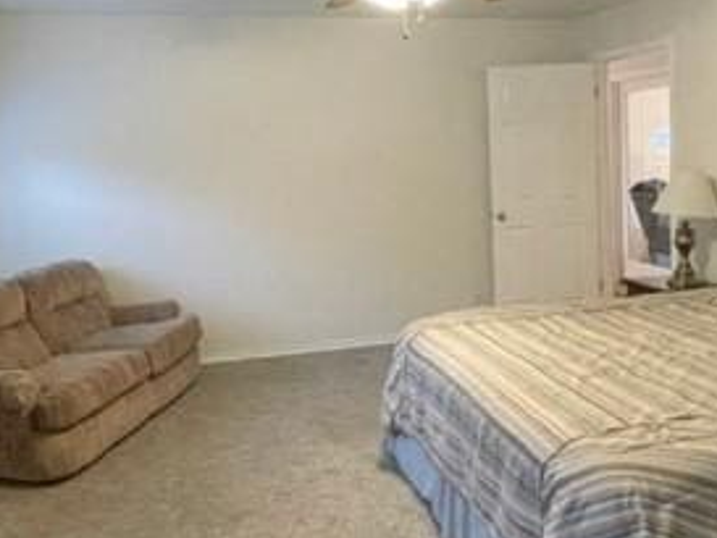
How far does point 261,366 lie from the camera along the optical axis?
16.5 ft

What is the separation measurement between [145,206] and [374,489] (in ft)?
8.57

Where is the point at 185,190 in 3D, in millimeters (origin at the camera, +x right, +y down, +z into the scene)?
(-1208, -575, 4888)

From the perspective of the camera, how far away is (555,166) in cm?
526

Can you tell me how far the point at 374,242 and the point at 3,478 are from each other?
2.82 metres

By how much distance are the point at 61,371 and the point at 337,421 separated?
147 cm

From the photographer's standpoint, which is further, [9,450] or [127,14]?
[127,14]

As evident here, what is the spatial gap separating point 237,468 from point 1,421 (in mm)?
1107

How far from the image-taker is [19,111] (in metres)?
4.57

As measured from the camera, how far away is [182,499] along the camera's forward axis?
322 cm

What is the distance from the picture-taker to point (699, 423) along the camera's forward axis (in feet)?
6.72

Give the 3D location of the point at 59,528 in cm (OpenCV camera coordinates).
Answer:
(-122, 103, 303)

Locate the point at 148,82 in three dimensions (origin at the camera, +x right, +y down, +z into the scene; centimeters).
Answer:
(-143, -129, 470)

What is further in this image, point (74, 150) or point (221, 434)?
point (74, 150)

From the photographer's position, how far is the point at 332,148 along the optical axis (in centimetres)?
509

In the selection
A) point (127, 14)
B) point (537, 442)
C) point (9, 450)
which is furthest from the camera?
point (127, 14)

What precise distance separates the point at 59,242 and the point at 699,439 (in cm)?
411

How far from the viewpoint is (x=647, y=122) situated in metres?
6.14

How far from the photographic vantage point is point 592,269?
5.46 meters

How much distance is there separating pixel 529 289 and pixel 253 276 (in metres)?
2.06

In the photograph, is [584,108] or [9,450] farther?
[584,108]

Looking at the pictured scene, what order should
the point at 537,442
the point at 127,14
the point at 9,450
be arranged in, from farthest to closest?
the point at 127,14
the point at 9,450
the point at 537,442

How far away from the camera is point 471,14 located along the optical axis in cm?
508
